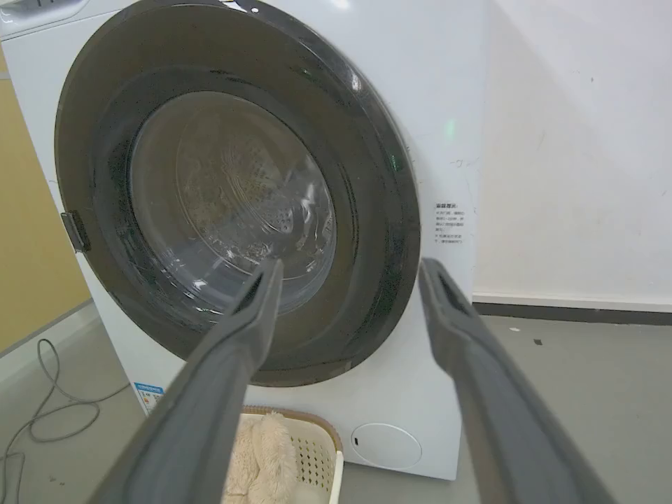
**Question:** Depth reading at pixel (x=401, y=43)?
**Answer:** 31.1 cm

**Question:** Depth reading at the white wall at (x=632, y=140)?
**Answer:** 68.5 cm

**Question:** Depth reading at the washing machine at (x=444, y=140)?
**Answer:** 33.5 cm

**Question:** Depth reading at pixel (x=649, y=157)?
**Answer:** 68.9 cm

